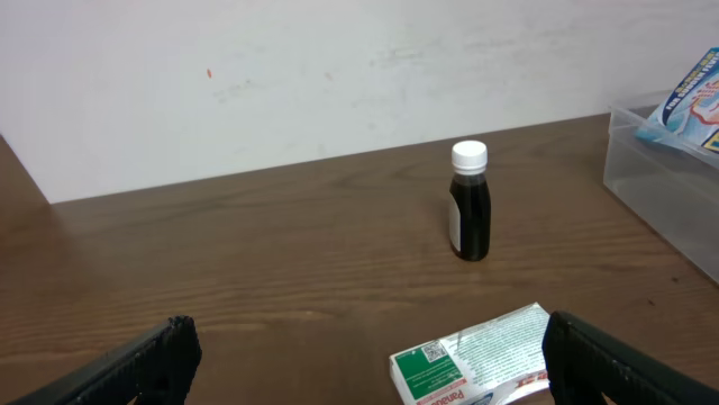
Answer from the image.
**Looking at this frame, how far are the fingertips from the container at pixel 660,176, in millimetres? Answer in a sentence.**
The straight-line distance between the gripper tips and the container at pixel 660,176 is 373 millimetres.

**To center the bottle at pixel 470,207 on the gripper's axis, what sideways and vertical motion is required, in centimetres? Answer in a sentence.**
To center the bottle at pixel 470,207 on the tool axis, the gripper moves 9.8 centimetres to the right and 7.6 centimetres down.

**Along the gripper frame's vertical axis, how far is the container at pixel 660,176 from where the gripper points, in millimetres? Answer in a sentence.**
The gripper's vertical error to the container at pixel 660,176, expressed in its own frame, is 53 millimetres down.

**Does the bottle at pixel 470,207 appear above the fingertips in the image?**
Yep.

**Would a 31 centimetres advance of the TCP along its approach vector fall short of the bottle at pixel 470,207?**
nope

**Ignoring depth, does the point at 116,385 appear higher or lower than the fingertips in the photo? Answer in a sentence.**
In the photo, the point at 116,385 appears lower than the fingertips.

